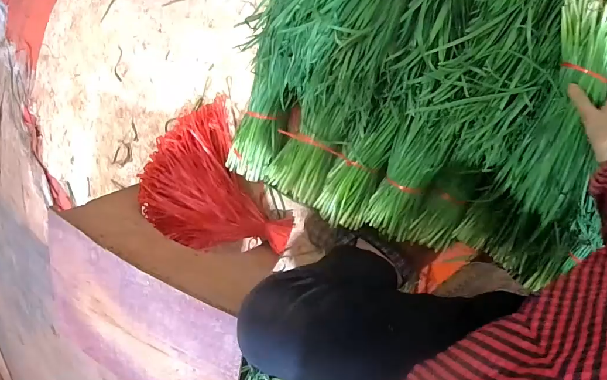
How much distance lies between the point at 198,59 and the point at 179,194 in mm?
294

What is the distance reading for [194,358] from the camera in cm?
53.6

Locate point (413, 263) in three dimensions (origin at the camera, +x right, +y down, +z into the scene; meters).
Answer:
(0.217, 0.150, 0.693)

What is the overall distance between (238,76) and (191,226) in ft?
1.091

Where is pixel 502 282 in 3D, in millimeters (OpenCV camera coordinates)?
(300, 150, 483)

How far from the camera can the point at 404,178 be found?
0.616m

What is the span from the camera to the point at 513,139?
50.1 cm

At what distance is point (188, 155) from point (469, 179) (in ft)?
1.839

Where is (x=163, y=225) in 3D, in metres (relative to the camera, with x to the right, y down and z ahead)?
(-0.322, 0.081, 0.769)

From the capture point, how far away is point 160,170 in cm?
72.4

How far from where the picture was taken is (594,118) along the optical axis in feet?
1.237

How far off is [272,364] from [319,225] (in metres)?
0.390

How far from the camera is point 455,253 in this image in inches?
30.03

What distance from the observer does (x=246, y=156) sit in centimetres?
68.8

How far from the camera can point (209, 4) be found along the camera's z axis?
0.724m

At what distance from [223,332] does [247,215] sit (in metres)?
0.293

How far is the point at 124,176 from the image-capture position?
868mm
